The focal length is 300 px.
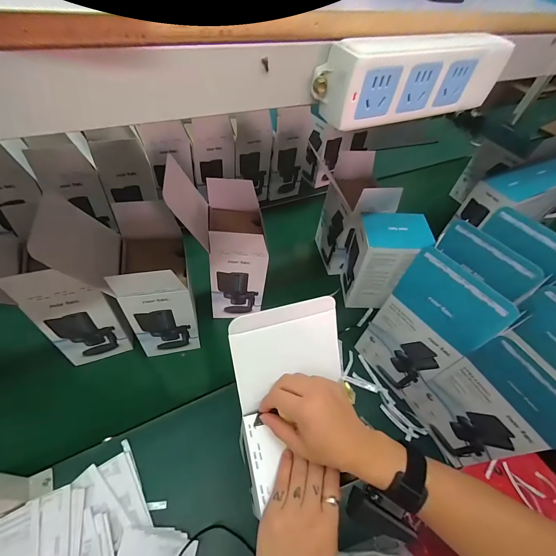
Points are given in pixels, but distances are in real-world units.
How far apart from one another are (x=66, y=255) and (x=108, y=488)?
0.39 metres

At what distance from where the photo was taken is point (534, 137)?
60.91 inches

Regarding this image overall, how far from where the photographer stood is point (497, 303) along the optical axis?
1.268 feet

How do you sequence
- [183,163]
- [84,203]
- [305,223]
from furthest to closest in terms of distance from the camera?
[305,223], [183,163], [84,203]

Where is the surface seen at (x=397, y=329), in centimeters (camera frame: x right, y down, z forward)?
(22.7, 9.8, 56.7)

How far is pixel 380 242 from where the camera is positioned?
692mm

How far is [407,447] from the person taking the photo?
1.096ft

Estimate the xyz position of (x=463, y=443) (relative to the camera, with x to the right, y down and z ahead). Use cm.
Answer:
(33.9, 30.3, 54.7)

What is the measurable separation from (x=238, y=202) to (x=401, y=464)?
524 mm

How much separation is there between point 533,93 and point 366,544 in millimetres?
1655

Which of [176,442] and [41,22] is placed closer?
[41,22]

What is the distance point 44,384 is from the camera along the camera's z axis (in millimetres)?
766

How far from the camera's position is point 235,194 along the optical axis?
624mm

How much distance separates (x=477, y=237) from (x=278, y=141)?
0.61 metres

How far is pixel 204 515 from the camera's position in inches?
19.27

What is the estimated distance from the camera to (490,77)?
26.4cm

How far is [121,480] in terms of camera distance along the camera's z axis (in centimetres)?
51.6

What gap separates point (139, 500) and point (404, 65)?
0.68m

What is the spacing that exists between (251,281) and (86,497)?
1.492 feet

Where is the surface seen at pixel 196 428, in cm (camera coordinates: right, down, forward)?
(-14.5, 26.7, 52.9)

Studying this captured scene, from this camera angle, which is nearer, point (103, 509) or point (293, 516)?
point (293, 516)

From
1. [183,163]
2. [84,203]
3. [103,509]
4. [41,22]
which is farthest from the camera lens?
[183,163]

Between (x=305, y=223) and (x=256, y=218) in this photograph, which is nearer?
(x=256, y=218)
